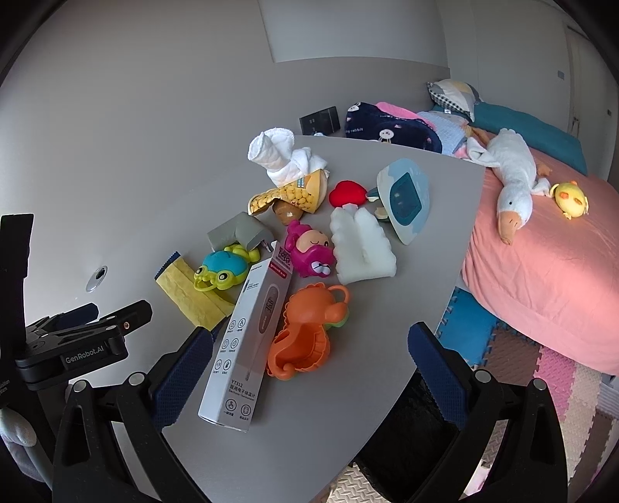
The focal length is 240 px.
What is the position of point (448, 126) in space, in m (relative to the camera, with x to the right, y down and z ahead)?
(0.631, -0.606, 0.814)

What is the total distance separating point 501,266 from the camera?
2.062 ft

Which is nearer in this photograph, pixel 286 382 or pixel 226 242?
pixel 286 382

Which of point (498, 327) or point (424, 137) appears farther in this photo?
point (498, 327)

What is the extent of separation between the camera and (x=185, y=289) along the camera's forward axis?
0.722 ft

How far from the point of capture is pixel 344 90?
659mm

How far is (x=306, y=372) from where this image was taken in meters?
0.146

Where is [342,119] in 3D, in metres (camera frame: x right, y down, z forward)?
(0.113, -0.484, 0.707)

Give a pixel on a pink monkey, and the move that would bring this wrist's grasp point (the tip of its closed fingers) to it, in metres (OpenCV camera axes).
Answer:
(310, 248), offset (-0.001, -0.047, 0.067)

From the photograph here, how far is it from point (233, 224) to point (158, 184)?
0.897ft

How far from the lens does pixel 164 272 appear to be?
0.256 metres

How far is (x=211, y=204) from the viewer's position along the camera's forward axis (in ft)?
1.235

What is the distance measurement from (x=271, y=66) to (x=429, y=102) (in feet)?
4.896

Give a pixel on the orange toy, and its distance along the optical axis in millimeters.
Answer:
[306, 333], 158 millimeters

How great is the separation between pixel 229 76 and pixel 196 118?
0.406ft

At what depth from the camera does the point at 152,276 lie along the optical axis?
0.897ft

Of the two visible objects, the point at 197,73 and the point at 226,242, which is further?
the point at 197,73

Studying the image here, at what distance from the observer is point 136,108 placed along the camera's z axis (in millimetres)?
277

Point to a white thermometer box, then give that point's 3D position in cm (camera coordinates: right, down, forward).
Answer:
(252,337), at (-4.0, 5.3, 15.7)

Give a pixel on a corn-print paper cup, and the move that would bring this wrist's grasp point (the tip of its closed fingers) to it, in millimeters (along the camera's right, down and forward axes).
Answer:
[290,194], offset (-21, -107, 117)

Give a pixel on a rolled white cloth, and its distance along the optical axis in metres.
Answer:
(279, 159), 0.279 metres

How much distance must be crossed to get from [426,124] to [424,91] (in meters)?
1.108

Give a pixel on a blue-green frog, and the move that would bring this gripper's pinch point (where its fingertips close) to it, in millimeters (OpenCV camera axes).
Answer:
(223,269), offset (-83, -28, 85)
